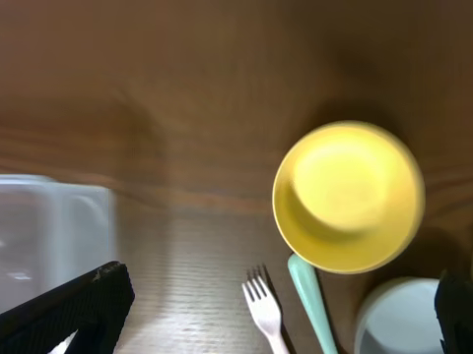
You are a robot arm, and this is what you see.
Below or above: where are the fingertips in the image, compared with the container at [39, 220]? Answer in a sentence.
The fingertips appear below the container at [39, 220] in the image.
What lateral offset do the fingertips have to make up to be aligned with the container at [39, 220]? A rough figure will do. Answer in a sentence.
The lateral offset of the container at [39, 220] from the gripper fingertips is 9 inches left.
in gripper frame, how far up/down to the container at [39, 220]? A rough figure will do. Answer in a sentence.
The up/down move of the end effector in its own frame that lines it up with the container at [39, 220] is 3 inches down.
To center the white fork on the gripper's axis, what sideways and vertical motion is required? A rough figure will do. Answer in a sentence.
Aligning the claw with the white fork in the gripper's frame takes 1 inch left and 6 inches down.
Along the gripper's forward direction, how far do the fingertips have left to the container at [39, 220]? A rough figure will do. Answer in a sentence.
For the fingertips to be even with the container at [39, 220], the arm must advance 7 inches.
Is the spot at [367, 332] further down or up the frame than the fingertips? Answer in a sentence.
The spot at [367, 332] is further down in the frame.
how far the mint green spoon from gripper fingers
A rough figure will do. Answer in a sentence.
From the fingertips, the distance to the mint green spoon comes to 8 inches.
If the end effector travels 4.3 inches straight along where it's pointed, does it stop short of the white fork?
yes
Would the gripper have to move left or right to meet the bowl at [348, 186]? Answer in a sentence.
The bowl at [348, 186] is positioned to the gripper's right.
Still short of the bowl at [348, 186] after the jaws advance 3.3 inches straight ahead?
yes
